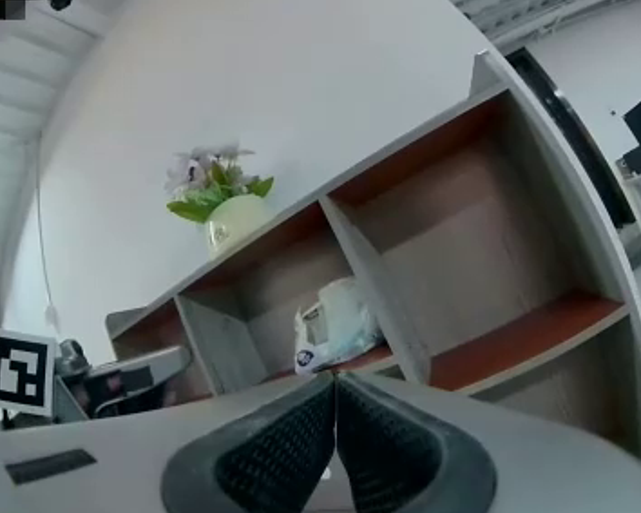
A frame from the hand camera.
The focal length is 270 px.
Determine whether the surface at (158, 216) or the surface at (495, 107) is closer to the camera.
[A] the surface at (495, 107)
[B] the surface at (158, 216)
A
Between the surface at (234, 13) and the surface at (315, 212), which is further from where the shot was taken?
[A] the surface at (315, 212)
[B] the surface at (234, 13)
B
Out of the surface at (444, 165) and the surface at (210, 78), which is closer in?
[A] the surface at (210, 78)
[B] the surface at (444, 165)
B
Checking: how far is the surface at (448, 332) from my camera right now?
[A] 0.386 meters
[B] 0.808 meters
A
